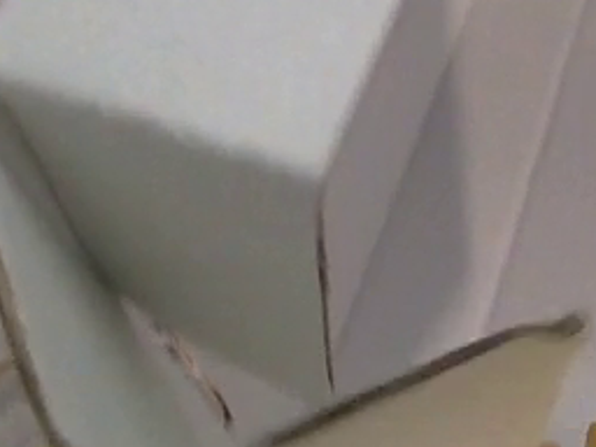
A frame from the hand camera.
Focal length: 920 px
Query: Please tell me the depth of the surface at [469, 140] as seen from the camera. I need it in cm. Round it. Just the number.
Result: 21
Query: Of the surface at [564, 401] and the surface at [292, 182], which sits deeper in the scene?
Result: surface at [564, 401]
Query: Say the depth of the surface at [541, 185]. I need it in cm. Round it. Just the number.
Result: 21
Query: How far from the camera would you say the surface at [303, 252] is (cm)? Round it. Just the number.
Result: 6
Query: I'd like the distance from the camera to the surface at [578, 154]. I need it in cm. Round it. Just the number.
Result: 21
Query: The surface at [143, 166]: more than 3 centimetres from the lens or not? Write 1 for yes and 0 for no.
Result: 1
